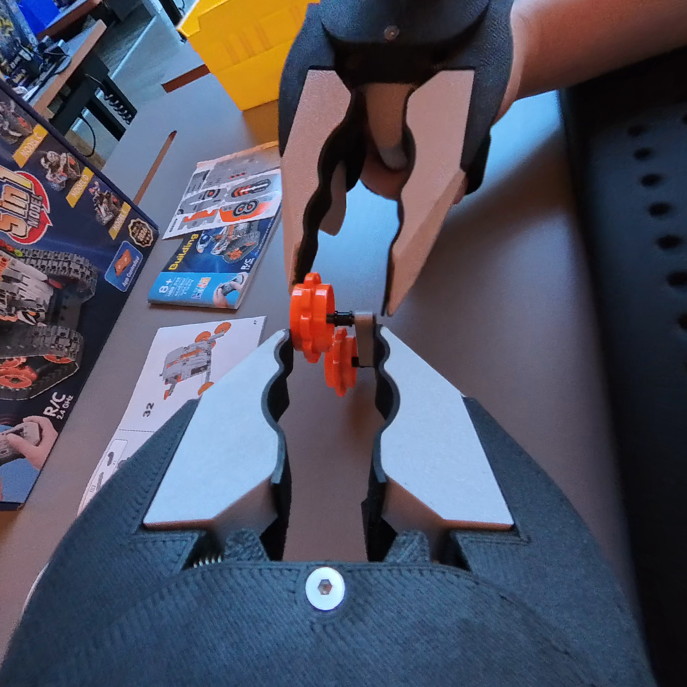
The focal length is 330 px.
The z-distance from the camera to point (222,325) is 283 millimeters.
Point (222,325) and point (656,623) sit about 297 millimeters from each other.
Between point (515,414) and point (639,100), the lens is nearest to point (515,414).
In this image, the depth of point (226,307) is roughly 290 millimeters.
Taking depth into account, point (226,307) and point (92,550) are 251 millimeters apart.
Out of point (92,550) and point (656,623), the one further from the camera is point (656,623).
From the viewpoint of this photo, point (472,446) is 78 millimeters away.
A string stretched from point (472,446) to point (515,414) would measure 111 millimeters.
